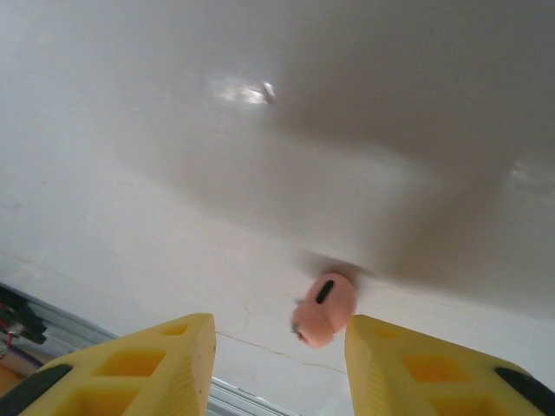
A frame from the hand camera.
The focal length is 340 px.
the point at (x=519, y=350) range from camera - 9.8 cm
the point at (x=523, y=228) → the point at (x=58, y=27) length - 11.7 cm
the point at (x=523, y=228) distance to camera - 7.3 cm
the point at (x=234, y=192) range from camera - 9.7 cm
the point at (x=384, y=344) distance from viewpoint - 7.2 cm
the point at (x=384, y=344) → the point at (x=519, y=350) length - 5.6 cm
